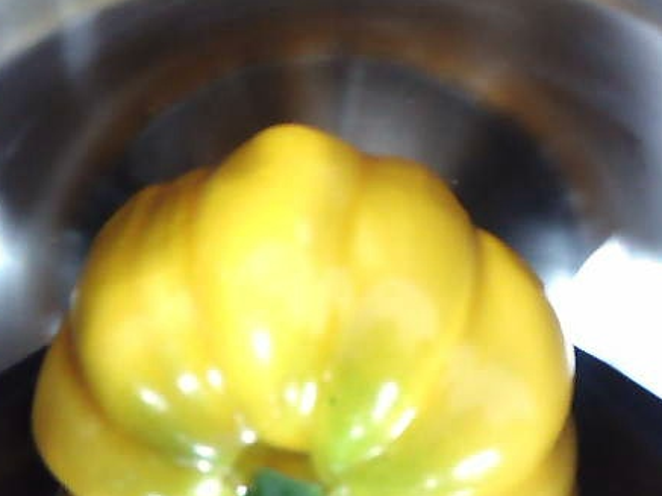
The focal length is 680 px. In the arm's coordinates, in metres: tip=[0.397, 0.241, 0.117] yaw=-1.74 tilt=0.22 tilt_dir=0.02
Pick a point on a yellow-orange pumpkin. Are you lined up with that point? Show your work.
Yellow-orange pumpkin: at (294, 281)
Going straight down, the gripper lands at: (311, 350)
Offset right in the image ≈ -0.001 m
Offset up in the image ≈ 0.027 m
Image right, in the arm's axes = (cos(yaw), sin(yaw)) = (cos(-1.74), sin(-1.74)) = (-0.168, -0.986)
Image up, in the arm's axes = (-sin(yaw), cos(yaw)) = (0.986, -0.168)
Move = offset right × image right + offset up × image up = -0.001 × (-0.168, -0.986) + 0.027 × (0.986, -0.168) = (0.027, -0.004) m
Goal = tip + move = (0.397, 0.241) + (0.027, -0.004) = (0.424, 0.237) m
Distance to move = √(0.027² + (-0.004)²) = 0.027 m
Lined up (within 0.02 m)? 0.027 ≥ 0.02, so no
